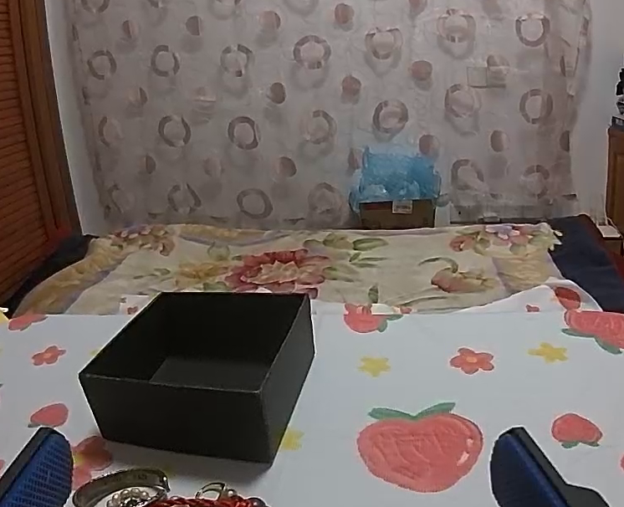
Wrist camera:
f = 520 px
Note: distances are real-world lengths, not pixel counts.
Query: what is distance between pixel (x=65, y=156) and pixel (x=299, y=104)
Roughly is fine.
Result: Around 114 centimetres.
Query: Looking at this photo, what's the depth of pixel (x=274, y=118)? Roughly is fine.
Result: I'd estimate 217 centimetres.
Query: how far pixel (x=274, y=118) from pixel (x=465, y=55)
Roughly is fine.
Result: Just about 86 centimetres.
